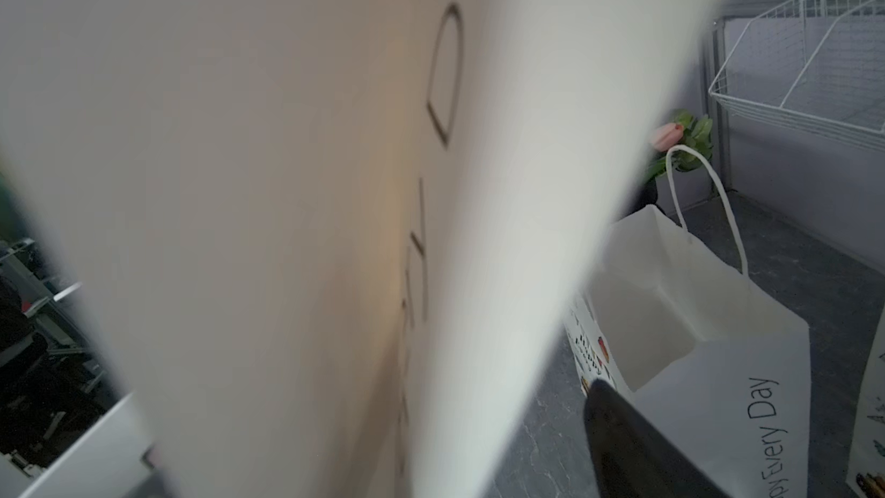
(1) tool tip to the bag near (708, 362), distance please
Report lengths in millimetres. A rough figure will do. Reply in plain English.
Solution: 308 mm.
